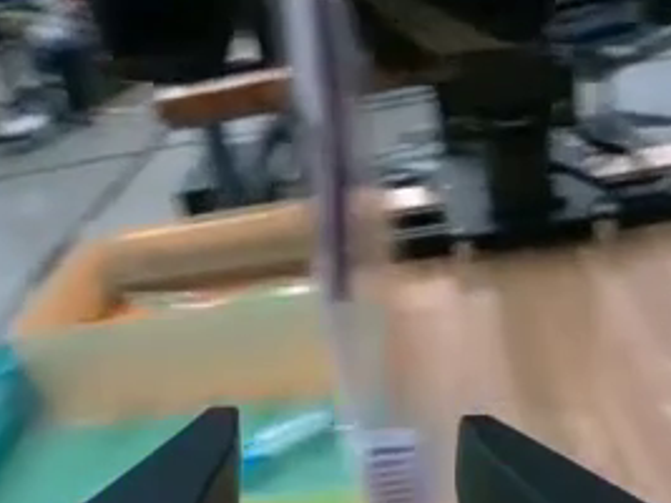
What's the camera depth reading for the spot at pixel x=423, y=381? Reply in plain English. In this image, the depth of the spot at pixel x=423, y=381 is roughly 50.7 centimetres.
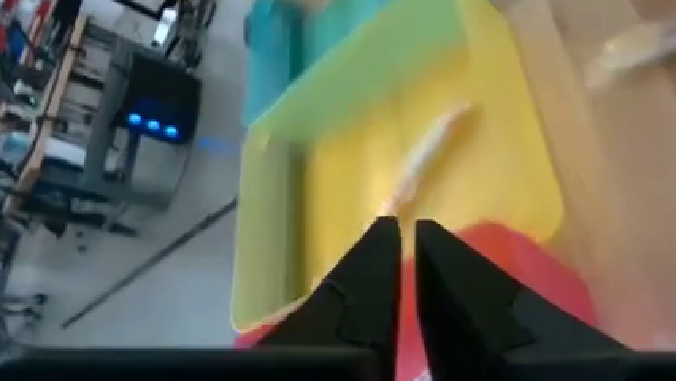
What's the camera depth reading for the spot at pixel x=110, y=50? Reply in plain English. In this image, the depth of the spot at pixel x=110, y=50 is roughly 344.4 centimetres.
